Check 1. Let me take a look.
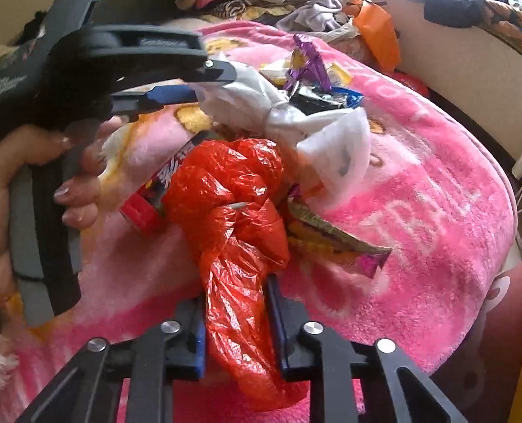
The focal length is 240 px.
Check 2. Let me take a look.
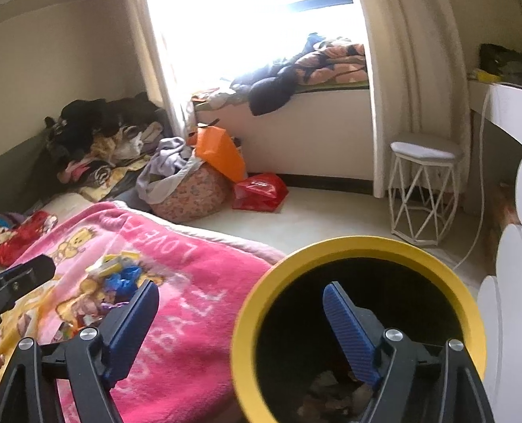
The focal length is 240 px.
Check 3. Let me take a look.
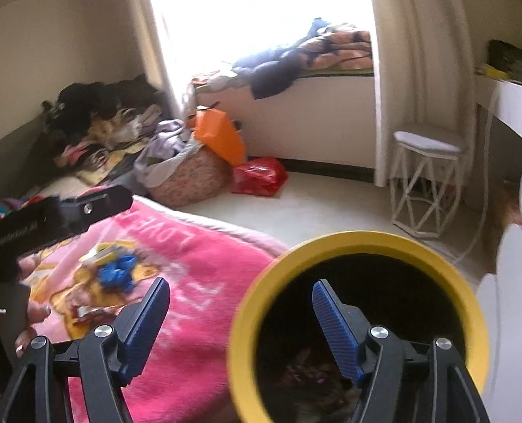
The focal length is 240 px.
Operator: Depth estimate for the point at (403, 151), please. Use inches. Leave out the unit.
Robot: 33.9
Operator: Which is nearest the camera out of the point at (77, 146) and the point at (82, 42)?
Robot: point at (77, 146)
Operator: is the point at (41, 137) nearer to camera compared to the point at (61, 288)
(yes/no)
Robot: No
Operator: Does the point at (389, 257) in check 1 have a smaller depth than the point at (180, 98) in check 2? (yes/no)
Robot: Yes
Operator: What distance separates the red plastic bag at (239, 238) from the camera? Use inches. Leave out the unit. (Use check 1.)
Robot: 4.5
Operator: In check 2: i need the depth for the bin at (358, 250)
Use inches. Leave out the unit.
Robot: 11.1
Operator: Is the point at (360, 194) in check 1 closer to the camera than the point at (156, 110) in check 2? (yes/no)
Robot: Yes
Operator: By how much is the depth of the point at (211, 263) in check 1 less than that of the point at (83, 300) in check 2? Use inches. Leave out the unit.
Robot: 9.1
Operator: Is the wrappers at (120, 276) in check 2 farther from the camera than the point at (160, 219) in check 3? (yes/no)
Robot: No
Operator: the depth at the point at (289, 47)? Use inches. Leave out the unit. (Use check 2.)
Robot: 54.4
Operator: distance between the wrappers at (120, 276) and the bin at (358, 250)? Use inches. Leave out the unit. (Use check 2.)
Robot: 14.8
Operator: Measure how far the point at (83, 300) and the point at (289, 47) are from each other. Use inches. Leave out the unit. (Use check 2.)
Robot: 68.6
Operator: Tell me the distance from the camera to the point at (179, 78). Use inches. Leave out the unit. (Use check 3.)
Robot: 63.8
